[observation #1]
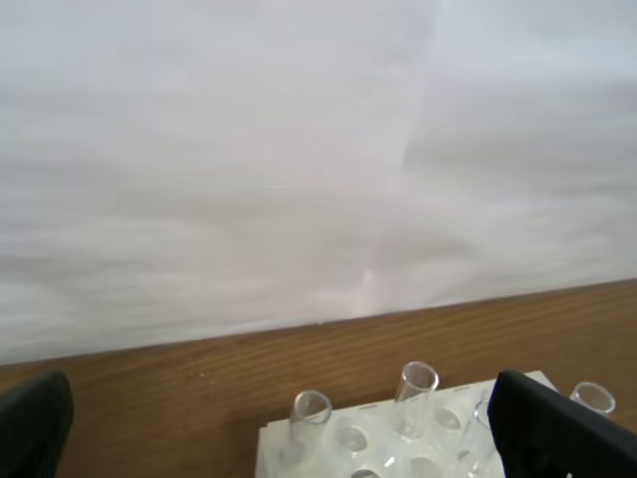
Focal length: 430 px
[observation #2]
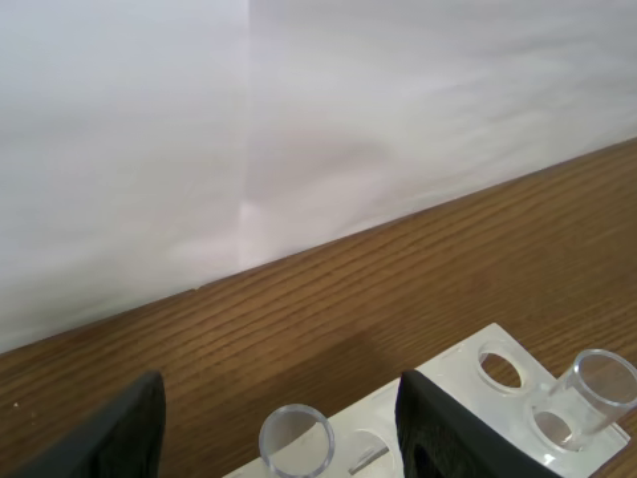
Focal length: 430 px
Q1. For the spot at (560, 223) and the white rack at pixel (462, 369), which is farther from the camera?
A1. The spot at (560, 223)

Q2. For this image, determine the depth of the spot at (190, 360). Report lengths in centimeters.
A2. Approx. 24.5 centimetres

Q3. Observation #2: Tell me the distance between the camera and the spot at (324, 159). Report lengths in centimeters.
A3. Approx. 27.4 centimetres

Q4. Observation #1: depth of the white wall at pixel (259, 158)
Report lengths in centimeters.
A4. Approx. 28.2 centimetres

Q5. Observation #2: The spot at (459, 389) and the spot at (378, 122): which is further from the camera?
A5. The spot at (378, 122)

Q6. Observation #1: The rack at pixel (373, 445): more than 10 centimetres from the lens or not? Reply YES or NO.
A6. YES

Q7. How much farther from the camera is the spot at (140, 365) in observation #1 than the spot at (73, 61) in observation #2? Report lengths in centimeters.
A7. 17.4 centimetres

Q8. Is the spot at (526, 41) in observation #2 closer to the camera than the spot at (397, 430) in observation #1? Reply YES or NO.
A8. NO

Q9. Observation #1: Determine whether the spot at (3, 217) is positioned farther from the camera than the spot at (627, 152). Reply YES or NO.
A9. NO

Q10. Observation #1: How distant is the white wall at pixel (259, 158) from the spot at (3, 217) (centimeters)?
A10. Approx. 16.5 centimetres

